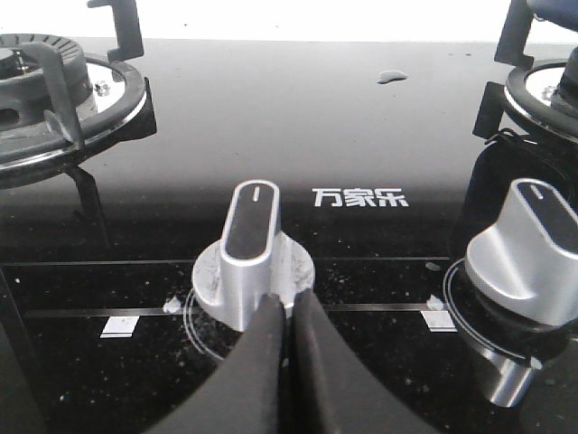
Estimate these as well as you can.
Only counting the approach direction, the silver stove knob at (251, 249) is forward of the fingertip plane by 0.021 m.
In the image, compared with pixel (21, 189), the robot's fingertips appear lower.
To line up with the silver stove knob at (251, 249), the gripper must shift left.
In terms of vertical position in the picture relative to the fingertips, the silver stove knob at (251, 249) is further up.
